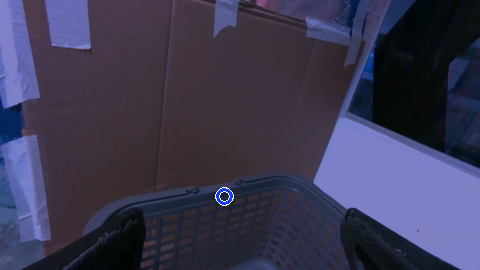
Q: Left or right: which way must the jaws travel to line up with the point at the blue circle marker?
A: left
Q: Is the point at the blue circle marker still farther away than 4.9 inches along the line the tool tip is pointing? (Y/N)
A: Y
